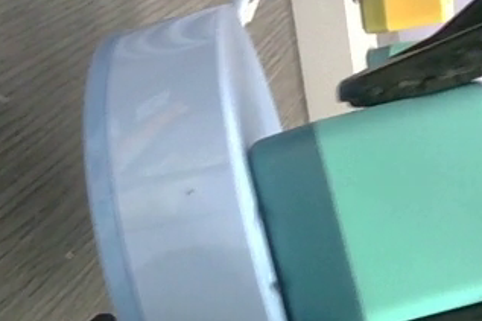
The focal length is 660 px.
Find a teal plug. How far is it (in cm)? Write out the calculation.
Location: (385, 187)
Edge pixels: (367, 110), (418, 317)
Span in pixels = √((418 - 367)² + (317 - 110)²) = 213 px
True span ≈ 3.9 cm
Depth = focal length × true span / span in pixels = 660 × 3.9 / 213 = 12.1 cm
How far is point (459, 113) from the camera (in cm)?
11.5
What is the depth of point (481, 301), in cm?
12.5
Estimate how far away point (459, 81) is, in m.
0.116
